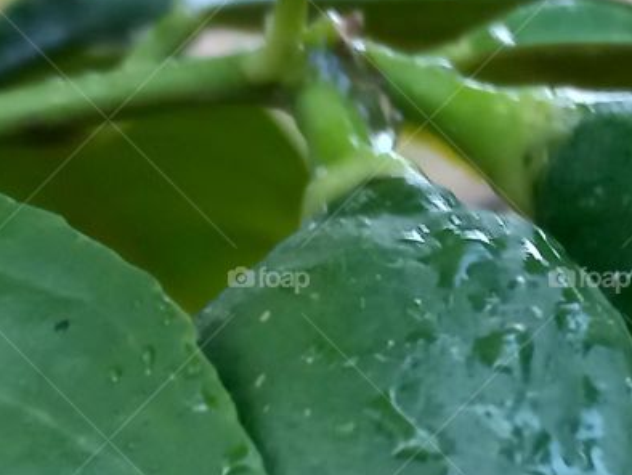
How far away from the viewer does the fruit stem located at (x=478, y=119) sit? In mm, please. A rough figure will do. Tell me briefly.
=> Roughly 199 mm from the viewpoint.
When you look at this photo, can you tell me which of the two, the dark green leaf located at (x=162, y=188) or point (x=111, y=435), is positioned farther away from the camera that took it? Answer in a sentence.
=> The dark green leaf located at (x=162, y=188) is the more distant one.
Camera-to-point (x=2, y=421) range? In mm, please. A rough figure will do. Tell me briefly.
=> About 170 mm from the camera.
